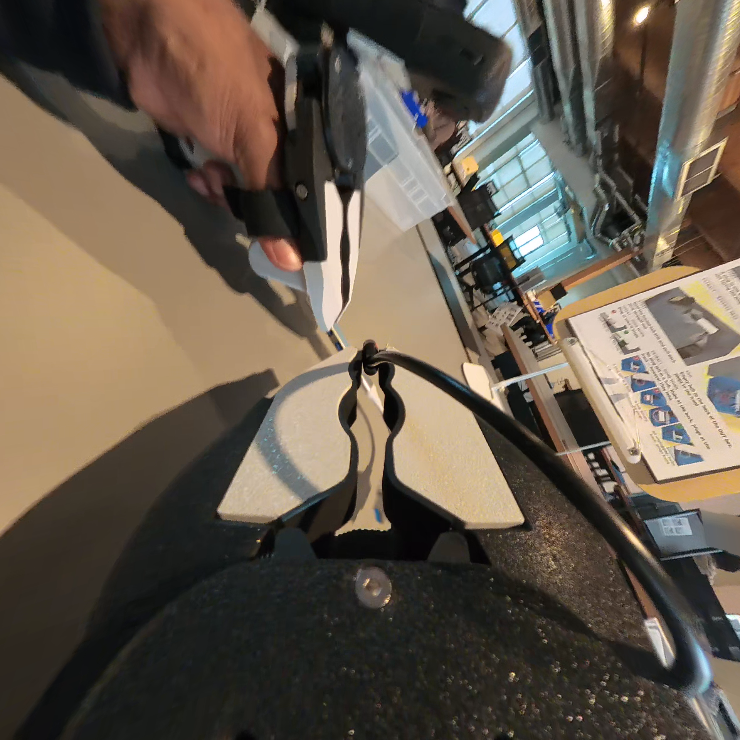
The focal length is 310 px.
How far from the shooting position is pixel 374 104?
0.392 meters

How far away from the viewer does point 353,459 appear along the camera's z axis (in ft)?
0.254

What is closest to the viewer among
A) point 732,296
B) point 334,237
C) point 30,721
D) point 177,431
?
point 30,721

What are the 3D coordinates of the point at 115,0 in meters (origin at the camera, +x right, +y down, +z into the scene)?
(-0.105, -0.152, 0.127)

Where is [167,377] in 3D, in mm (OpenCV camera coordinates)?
(-95, 4, 146)

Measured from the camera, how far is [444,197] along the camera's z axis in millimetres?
534

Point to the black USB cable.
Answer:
(498,416)

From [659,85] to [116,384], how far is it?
621.9cm

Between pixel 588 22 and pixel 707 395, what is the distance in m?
6.130

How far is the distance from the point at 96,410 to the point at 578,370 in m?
0.611

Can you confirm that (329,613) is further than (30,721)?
No

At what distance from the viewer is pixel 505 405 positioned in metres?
0.656

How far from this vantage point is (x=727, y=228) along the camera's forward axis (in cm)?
416.5

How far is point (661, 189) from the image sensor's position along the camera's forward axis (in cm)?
376.0

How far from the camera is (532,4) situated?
470.5 cm

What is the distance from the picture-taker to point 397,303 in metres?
0.417

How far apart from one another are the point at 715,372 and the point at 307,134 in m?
0.630

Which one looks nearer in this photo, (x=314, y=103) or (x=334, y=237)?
(x=314, y=103)
